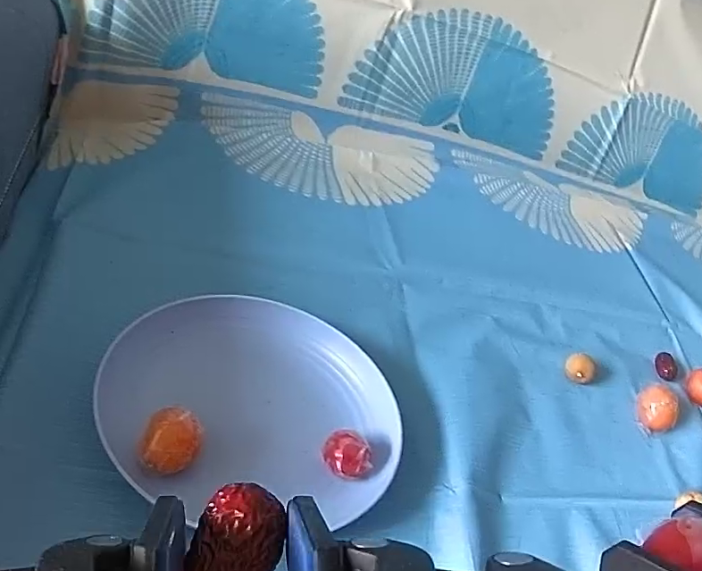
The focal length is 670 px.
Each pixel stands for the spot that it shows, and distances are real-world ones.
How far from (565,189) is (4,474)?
0.719 m

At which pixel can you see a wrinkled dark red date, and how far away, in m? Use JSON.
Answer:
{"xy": [236, 544], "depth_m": 0.131}

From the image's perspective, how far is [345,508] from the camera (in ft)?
1.241

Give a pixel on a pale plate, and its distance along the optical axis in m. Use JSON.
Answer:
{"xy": [248, 343], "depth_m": 0.467}

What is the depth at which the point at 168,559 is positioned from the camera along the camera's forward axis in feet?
0.344

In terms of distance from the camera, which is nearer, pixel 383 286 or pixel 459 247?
pixel 383 286

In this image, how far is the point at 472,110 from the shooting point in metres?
0.776

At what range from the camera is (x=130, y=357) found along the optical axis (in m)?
0.410

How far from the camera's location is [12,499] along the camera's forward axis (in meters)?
0.315

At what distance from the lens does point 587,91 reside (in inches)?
30.99

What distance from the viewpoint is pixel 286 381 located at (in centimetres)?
45.2

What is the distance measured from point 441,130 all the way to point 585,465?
17.46 inches

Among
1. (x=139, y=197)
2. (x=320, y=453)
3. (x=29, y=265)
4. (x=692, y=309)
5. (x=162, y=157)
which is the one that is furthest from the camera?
(x=692, y=309)

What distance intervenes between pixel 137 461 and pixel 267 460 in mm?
82

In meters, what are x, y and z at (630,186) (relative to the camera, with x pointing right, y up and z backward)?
(0.392, 0.143, -0.866)

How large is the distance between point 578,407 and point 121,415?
0.365 metres

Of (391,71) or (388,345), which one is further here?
(391,71)

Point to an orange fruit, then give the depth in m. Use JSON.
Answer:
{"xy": [171, 440], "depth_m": 0.362}

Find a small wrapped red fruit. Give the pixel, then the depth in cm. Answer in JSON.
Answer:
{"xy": [347, 452], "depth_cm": 39.7}

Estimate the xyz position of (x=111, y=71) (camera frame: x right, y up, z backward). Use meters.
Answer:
(-0.245, 0.233, -0.648)

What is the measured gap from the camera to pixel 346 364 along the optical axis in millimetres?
467
